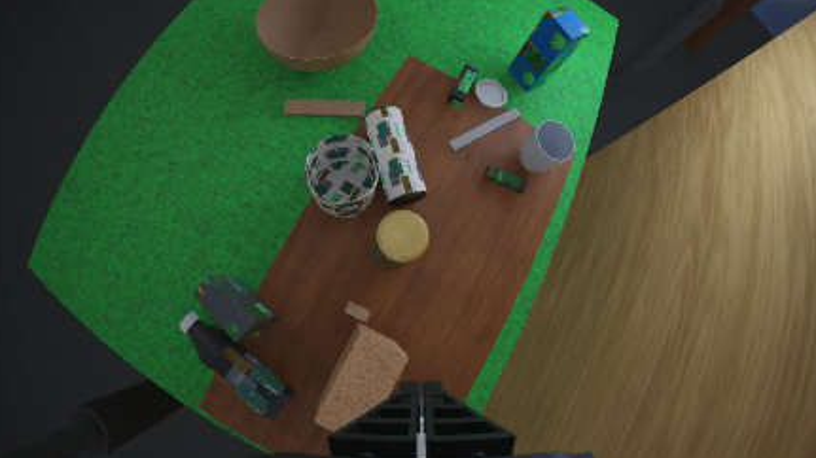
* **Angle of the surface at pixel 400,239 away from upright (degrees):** 90
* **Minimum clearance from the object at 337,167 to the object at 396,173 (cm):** 0.8
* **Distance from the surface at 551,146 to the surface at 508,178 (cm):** 9.6
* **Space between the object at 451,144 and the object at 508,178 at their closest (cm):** 4.3
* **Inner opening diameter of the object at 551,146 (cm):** 6.1
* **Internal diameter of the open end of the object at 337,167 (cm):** 8.5
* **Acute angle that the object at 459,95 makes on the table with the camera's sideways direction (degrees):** 65
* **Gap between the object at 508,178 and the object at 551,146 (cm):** 2.0
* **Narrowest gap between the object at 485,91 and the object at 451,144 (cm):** 1.3
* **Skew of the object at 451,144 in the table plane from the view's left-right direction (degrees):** 33
